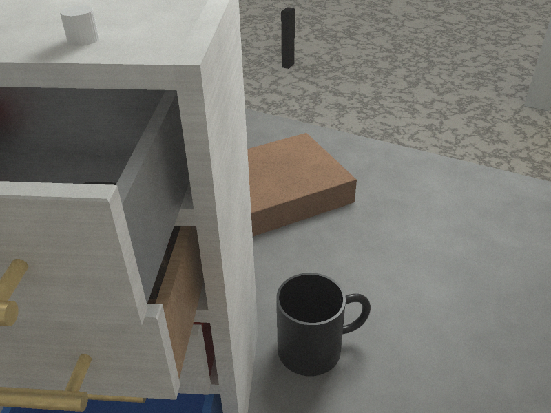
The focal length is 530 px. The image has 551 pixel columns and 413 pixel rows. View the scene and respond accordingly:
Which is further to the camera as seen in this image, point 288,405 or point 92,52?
point 288,405

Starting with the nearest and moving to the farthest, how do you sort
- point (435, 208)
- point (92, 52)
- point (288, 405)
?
point (92, 52) < point (288, 405) < point (435, 208)

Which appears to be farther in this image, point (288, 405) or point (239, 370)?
point (288, 405)

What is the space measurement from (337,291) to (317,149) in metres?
0.369

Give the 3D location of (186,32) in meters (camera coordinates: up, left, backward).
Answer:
(0.109, 0.056, -0.336)

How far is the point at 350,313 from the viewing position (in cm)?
70.4

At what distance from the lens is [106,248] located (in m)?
0.248

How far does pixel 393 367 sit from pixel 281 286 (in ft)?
0.553

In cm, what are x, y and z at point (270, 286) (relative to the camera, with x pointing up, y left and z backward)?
(-11.2, 0.7, -74.4)

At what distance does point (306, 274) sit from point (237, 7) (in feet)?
1.065

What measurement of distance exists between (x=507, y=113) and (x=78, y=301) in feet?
8.310

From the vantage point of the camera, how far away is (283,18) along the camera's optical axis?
2.735m

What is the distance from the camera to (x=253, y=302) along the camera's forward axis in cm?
62.0

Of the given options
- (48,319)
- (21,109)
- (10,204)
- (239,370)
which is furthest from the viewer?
(239,370)

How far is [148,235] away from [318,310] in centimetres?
41.0

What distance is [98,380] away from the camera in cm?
35.5

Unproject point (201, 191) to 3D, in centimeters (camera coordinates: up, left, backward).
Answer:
(1.0, 4.9, -35.1)

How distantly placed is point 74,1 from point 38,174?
5.09 inches

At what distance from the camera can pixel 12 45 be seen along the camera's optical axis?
0.324 meters

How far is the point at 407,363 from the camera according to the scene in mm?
643

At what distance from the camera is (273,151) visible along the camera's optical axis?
929 millimetres

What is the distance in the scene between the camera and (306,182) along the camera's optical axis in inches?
33.67
